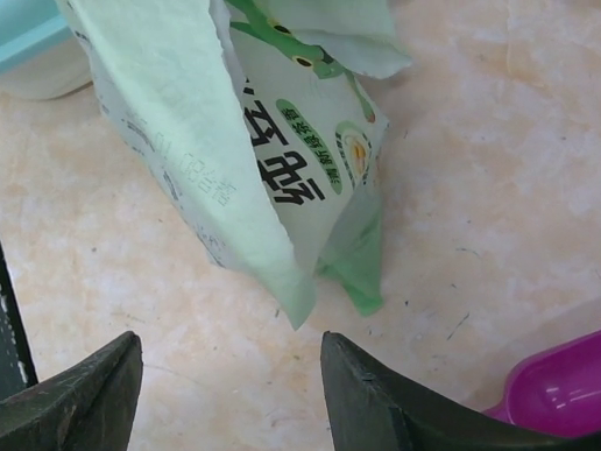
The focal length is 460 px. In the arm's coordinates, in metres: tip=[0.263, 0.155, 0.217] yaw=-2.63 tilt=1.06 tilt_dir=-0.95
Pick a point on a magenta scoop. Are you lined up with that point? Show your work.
Magenta scoop: pixel (559, 392)
Going straight down, the gripper lands at: (287, 355)
Offset right in the image ≈ 0.178 m
Offset up in the image ≈ -0.023 m
Image right, in the arm's axes = (cos(yaw), sin(yaw)) = (cos(-2.63), sin(-2.63)) = (-0.872, -0.490)
Image up, in the arm's axes = (-sin(yaw), cos(yaw)) = (0.490, -0.872)
Move = offset right × image right + offset up × image up = 0.178 × (-0.872, -0.490) + (-0.023) × (0.490, -0.872) = (-0.166, -0.067) m
Target = tip + move = (0.263, 0.155) + (-0.166, -0.067) = (0.097, 0.088) m
Distance to move = √((-0.166)² + (-0.067)²) = 0.179 m
Lined up (within 0.02 m)? 0.179 ≥ 0.02, so no
